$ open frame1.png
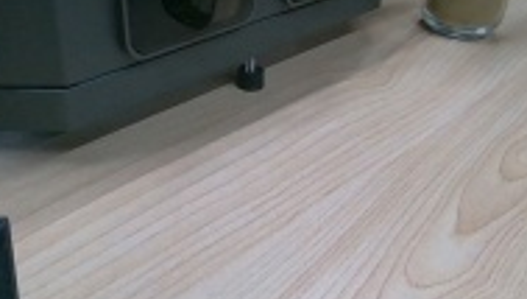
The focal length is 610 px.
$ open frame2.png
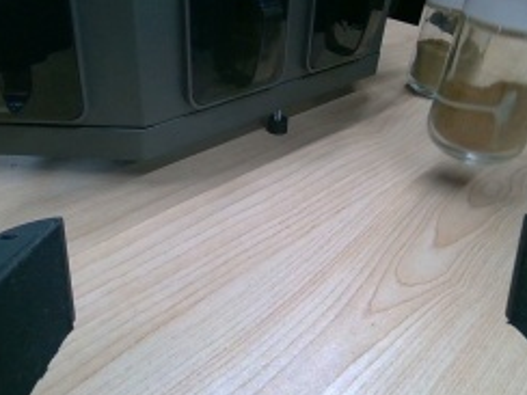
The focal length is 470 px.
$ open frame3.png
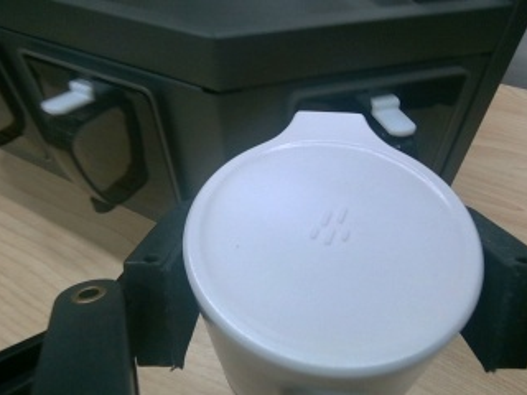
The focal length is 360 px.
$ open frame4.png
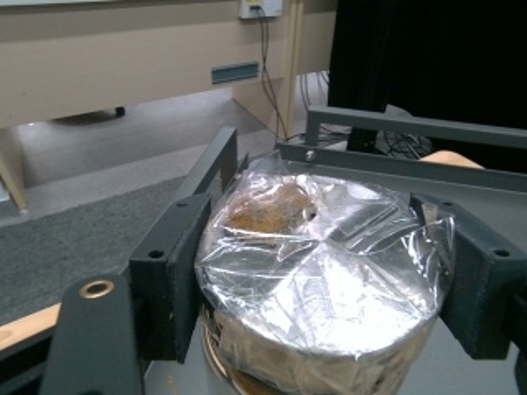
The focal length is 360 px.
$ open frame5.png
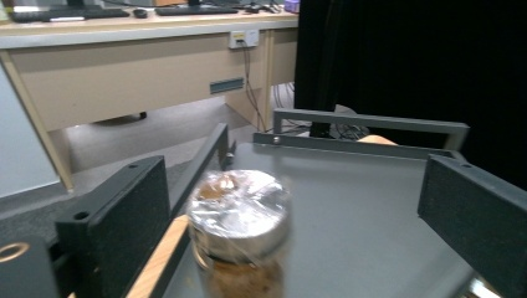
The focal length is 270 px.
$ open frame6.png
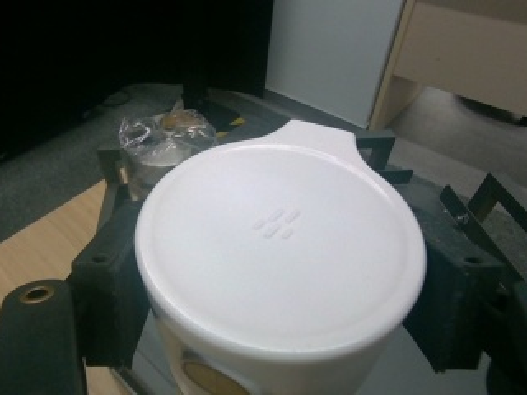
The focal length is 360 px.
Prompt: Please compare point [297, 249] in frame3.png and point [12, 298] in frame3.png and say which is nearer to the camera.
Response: Point [297, 249] in frame3.png.

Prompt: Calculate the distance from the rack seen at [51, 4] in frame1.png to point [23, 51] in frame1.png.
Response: 2.3 centimetres.

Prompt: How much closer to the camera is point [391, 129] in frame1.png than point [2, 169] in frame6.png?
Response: 111.6 centimetres.

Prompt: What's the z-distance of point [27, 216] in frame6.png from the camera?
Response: 126.9 centimetres.

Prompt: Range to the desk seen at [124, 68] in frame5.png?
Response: 141.4 centimetres.

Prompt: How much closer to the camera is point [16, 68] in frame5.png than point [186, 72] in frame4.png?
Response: 36.4 centimetres.

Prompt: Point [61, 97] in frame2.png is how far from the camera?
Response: 23.2 centimetres.

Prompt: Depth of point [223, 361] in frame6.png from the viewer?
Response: 6.4 centimetres.

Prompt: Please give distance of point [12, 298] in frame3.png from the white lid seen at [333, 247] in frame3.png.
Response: 24.9 centimetres.

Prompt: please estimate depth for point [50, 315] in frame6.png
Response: 5.9 centimetres.

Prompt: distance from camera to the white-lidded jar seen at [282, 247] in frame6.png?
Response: 7.7 centimetres.

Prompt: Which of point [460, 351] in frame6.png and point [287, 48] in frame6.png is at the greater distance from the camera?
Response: Point [287, 48] in frame6.png.

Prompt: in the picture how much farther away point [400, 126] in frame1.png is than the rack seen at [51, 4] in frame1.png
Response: 10.9 centimetres.

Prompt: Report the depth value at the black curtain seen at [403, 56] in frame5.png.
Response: 106.7 centimetres.

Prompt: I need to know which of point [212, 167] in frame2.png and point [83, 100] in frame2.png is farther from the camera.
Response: Point [212, 167] in frame2.png.

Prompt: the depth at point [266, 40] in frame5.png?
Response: 169.1 centimetres.

